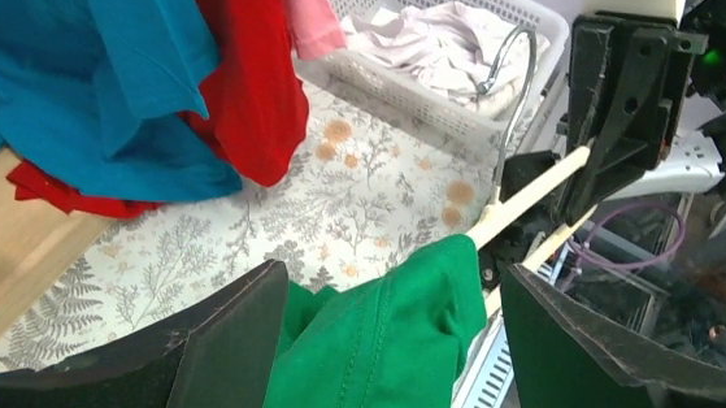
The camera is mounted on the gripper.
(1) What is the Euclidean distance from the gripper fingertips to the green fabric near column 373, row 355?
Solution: ~2.9cm
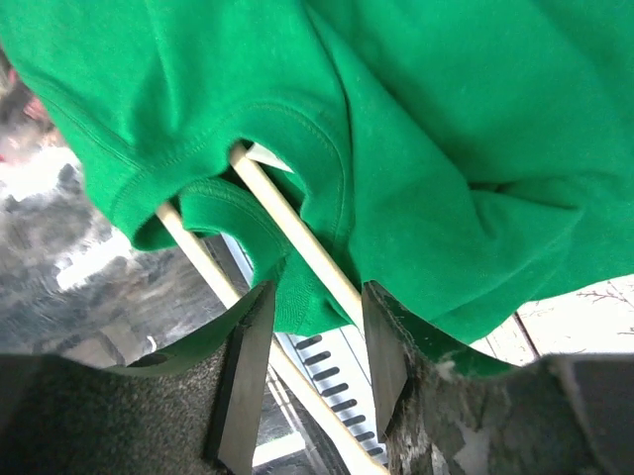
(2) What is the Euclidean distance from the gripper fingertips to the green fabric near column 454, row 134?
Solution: ~8.3cm
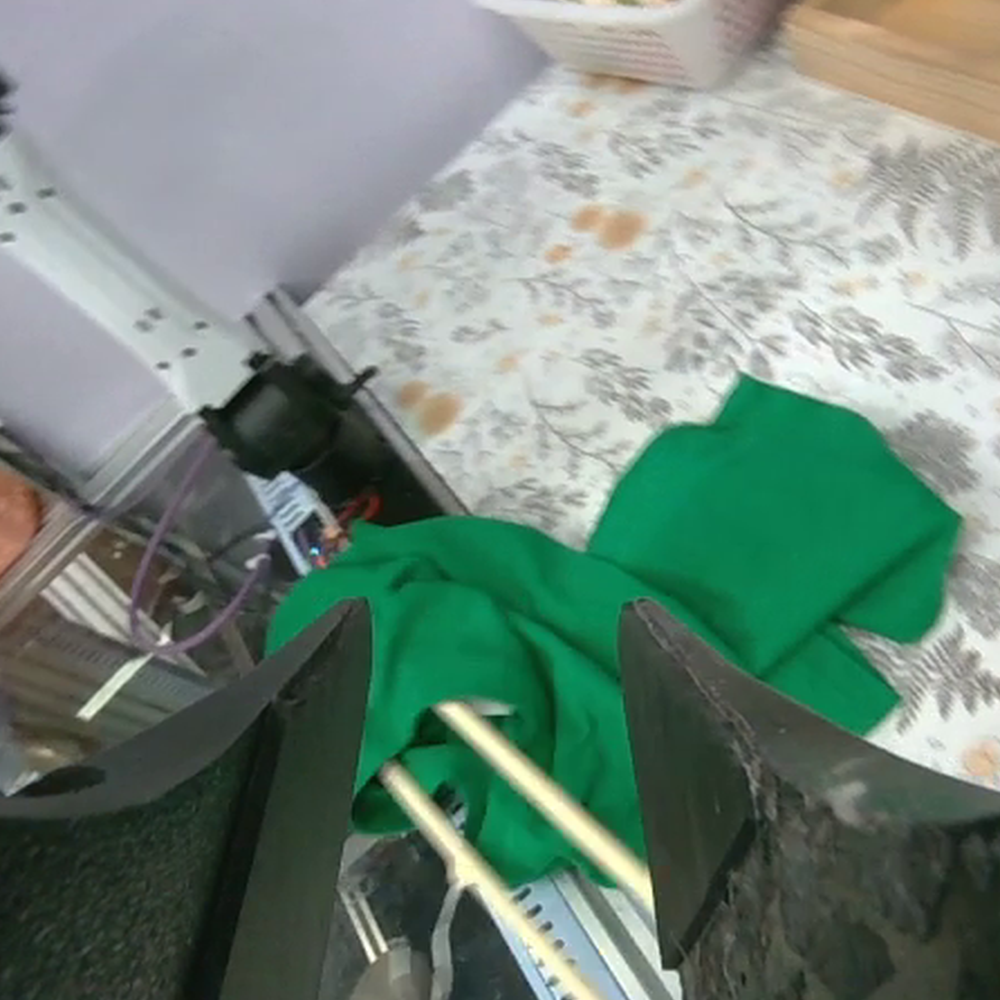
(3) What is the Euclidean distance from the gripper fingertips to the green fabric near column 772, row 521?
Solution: ~35.1cm
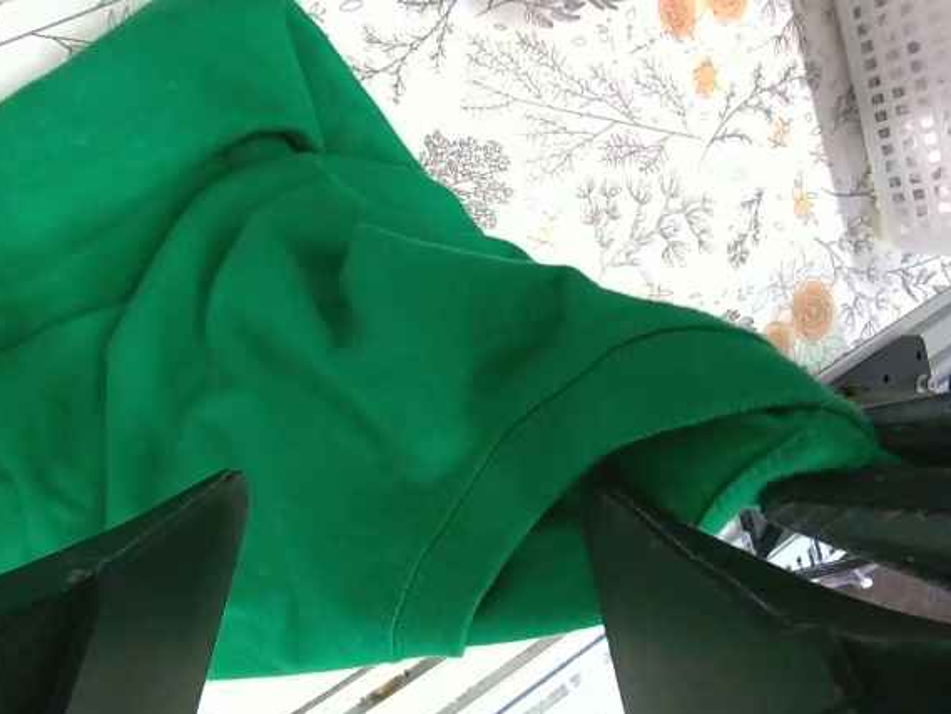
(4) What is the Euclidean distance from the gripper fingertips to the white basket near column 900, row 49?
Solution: ~43.6cm
